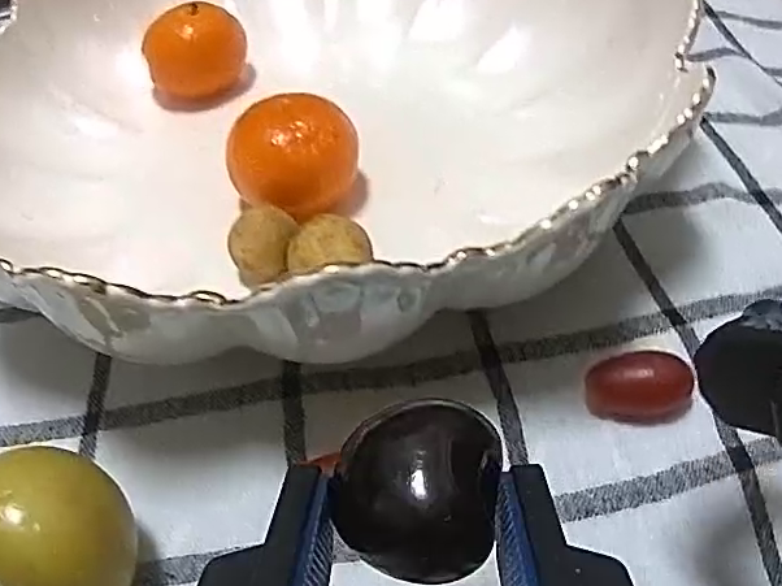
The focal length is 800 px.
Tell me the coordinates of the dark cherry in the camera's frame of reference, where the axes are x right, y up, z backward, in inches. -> (0.0, -1.1, -4.3)
